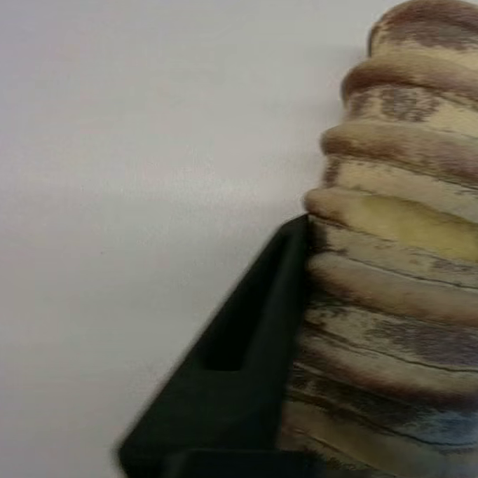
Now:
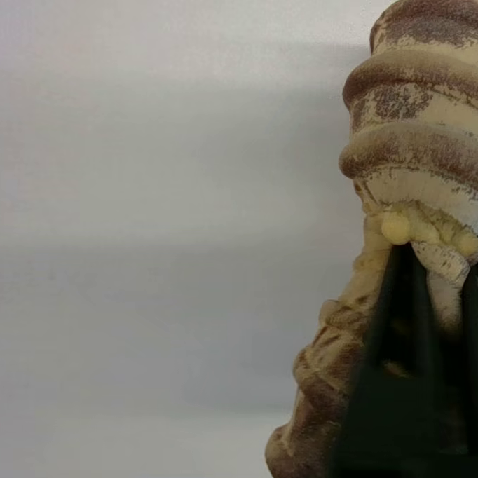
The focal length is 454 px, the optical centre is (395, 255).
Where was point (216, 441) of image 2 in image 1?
out of view
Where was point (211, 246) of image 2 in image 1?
out of view
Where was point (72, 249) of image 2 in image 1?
out of view
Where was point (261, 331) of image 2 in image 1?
out of view
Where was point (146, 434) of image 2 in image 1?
out of view
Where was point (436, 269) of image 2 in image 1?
moved
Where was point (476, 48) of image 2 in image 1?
moved
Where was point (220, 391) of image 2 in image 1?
out of view
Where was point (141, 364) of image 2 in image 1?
out of view
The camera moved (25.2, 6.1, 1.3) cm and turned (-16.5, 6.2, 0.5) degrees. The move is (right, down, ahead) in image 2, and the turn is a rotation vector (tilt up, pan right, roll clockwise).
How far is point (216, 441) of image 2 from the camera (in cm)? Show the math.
In image 1: out of view, so can't triangulate
Depth ~ 23.7 cm
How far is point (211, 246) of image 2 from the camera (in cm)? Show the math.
In image 1: out of view, so can't triangulate
Depth ~ 21.1 cm
